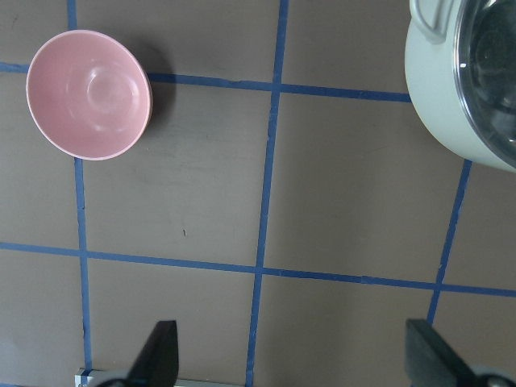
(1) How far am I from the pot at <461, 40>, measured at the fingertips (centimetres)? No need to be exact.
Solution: 27 centimetres away.
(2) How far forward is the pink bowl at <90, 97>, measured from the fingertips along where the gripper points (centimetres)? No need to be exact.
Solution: Close to 29 centimetres.
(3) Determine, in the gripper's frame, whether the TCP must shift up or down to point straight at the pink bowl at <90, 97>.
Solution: It's up.
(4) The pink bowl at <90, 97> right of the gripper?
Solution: no
